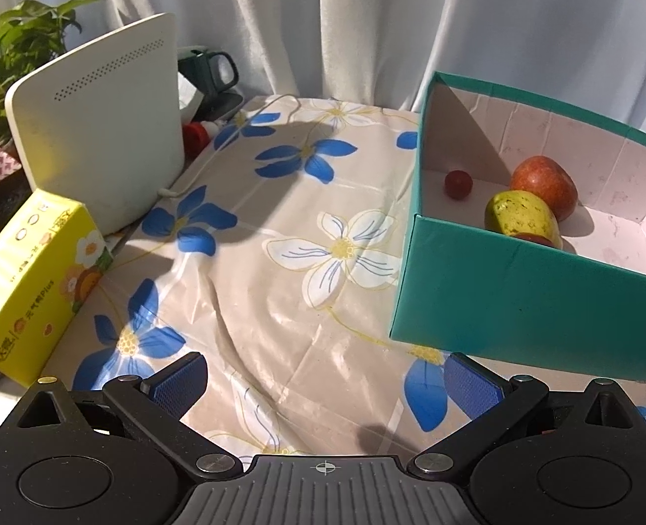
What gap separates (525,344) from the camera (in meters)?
0.201

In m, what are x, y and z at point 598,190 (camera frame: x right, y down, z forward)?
(0.289, -0.076, 0.305)

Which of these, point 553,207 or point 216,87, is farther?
point 216,87

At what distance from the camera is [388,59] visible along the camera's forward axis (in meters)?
0.399

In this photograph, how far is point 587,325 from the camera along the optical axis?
6.70 inches

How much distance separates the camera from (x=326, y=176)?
1.168ft

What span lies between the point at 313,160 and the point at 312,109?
0.120 meters

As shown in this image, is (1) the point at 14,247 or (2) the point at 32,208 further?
(2) the point at 32,208

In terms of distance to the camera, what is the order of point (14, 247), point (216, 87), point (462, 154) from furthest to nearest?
point (216, 87), point (462, 154), point (14, 247)

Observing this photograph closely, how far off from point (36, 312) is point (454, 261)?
279 millimetres

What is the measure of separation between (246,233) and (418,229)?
181 millimetres

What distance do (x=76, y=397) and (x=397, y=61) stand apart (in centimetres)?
45.7

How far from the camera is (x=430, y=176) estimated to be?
35.4 cm

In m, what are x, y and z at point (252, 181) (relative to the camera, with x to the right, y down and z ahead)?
(-0.070, -0.080, 0.357)

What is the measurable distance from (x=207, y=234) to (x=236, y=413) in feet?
0.518

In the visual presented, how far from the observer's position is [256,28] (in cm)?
38.8

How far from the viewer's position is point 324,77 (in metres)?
0.448

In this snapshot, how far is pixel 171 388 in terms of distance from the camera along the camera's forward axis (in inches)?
3.97

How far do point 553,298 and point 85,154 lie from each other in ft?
1.167

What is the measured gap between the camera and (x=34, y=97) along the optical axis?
0.645 ft

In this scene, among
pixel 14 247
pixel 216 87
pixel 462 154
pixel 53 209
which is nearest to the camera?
pixel 14 247

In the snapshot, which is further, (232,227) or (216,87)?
(216,87)

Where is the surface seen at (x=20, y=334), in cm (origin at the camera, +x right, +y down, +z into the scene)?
(-21.7, 5.1, 19.7)
